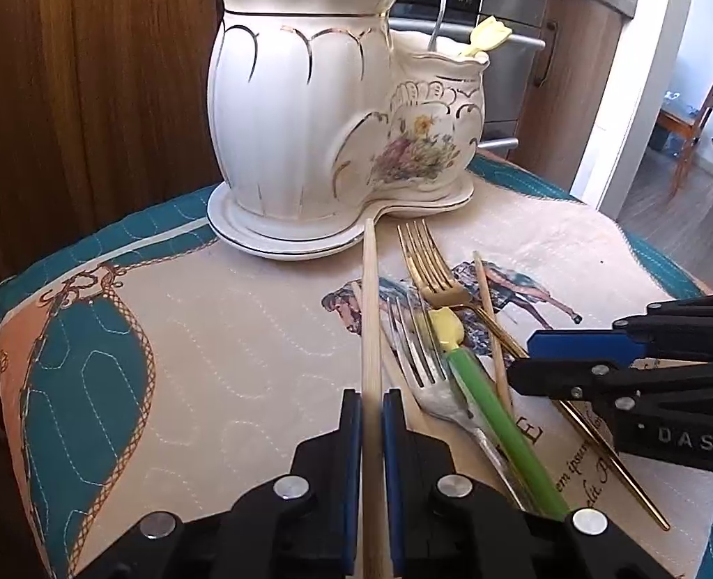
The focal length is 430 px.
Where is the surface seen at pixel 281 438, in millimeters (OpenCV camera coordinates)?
(-30, 58, 160)

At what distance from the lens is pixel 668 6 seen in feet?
2.323

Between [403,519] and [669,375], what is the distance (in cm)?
11.1

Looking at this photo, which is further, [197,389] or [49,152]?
[49,152]

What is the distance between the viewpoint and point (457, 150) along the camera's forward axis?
0.240 meters

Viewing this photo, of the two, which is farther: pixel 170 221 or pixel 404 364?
pixel 170 221

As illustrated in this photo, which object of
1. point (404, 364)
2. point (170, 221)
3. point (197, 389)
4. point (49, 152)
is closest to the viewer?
point (197, 389)

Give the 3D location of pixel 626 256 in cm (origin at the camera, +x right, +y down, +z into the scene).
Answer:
(21.1, -2.8, 28.8)

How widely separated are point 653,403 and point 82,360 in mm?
230

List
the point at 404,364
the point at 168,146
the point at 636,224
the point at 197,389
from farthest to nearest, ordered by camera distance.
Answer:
the point at 636,224
the point at 168,146
the point at 404,364
the point at 197,389

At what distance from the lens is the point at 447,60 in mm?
203

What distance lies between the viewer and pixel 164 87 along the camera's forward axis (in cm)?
38.7

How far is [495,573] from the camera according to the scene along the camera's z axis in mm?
51

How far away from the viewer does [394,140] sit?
0.215m

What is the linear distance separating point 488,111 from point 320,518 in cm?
80.6

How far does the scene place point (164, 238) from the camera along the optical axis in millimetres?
242

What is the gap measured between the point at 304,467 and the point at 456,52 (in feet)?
0.845

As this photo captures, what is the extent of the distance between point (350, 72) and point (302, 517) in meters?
0.164

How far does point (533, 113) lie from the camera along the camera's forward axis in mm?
825

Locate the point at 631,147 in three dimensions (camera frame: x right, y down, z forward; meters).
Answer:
(0.820, -0.433, 1.043)

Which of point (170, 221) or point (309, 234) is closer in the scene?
point (309, 234)

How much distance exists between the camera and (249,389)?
17.5 centimetres

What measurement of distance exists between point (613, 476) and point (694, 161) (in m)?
3.756
